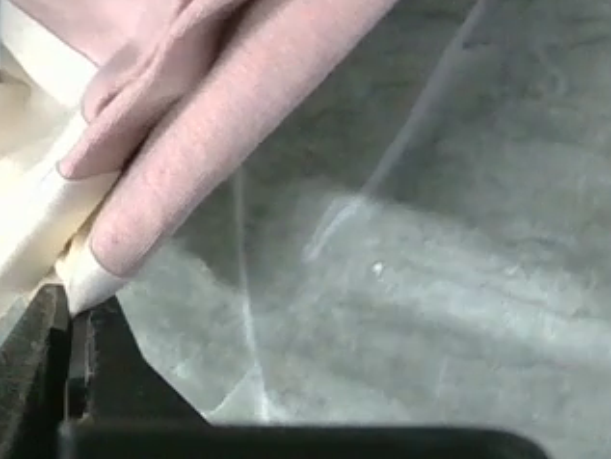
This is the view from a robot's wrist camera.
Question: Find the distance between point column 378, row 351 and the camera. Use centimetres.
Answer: Roughly 18.1 cm.

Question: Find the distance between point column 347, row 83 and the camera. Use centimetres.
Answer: Roughly 15.4 cm.

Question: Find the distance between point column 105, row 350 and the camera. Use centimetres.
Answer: Roughly 10.7 cm.

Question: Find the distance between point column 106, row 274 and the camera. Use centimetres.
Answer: Roughly 13.3 cm.

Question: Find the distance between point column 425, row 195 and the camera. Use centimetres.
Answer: Roughly 15.7 cm.

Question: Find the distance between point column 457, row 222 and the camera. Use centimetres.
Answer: Roughly 15.6 cm.

